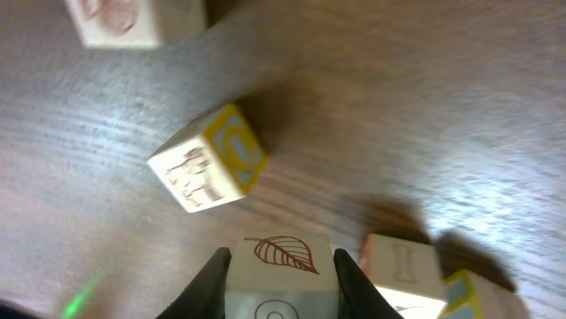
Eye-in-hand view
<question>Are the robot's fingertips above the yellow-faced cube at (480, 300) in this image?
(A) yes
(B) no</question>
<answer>(A)</answer>
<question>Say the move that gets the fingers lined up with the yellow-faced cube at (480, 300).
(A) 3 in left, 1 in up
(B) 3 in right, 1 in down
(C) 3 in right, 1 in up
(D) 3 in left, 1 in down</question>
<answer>(B)</answer>
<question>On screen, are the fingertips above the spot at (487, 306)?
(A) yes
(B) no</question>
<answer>(A)</answer>
